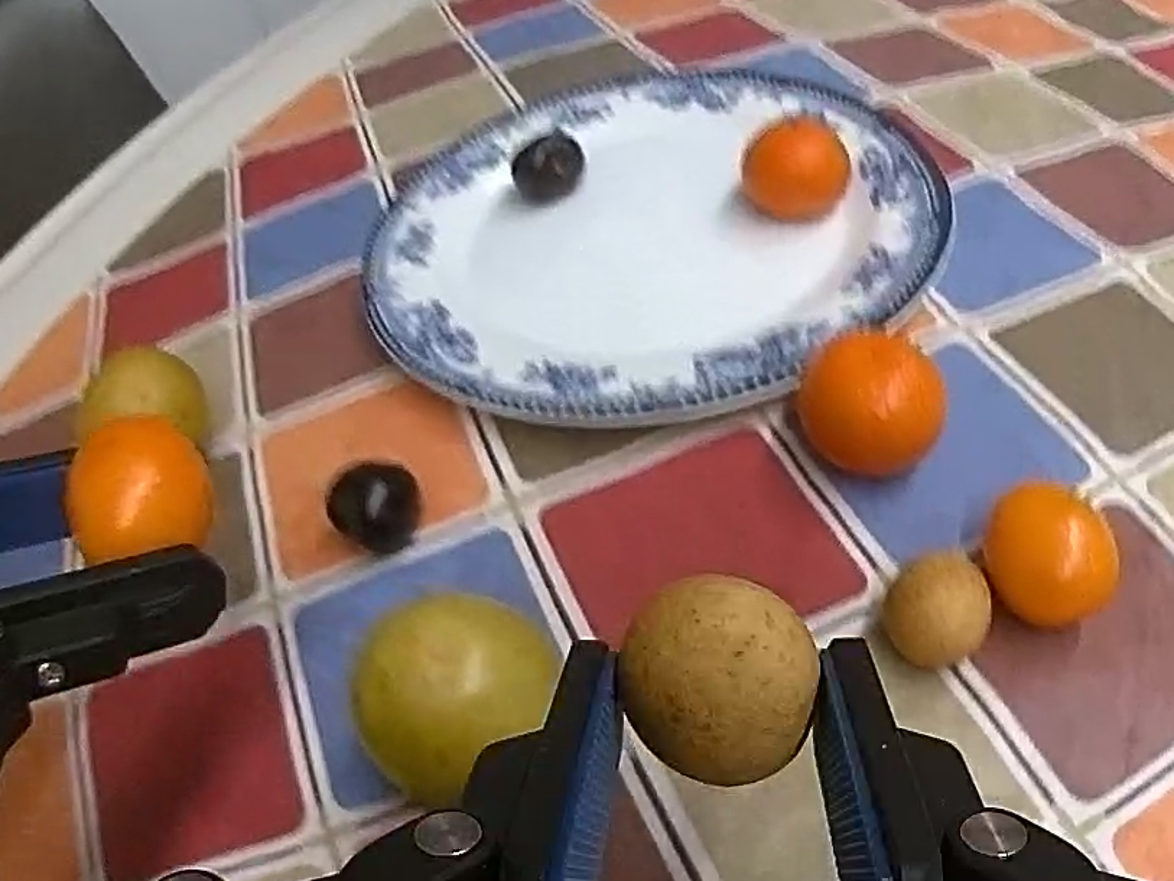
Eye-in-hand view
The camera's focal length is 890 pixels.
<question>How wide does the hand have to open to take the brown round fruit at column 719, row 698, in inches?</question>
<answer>Approx. 1.0 inches.</answer>
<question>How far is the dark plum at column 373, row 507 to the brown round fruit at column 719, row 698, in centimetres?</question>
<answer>Approx. 15.0 centimetres.</answer>
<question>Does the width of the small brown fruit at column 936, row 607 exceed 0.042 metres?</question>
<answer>No.</answer>
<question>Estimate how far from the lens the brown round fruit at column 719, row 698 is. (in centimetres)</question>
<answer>Approx. 10.6 centimetres.</answer>
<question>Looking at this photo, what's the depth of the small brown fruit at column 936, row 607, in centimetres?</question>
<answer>Approx. 19.1 centimetres.</answer>
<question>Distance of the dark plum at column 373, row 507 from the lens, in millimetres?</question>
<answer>Approx. 224 millimetres.</answer>
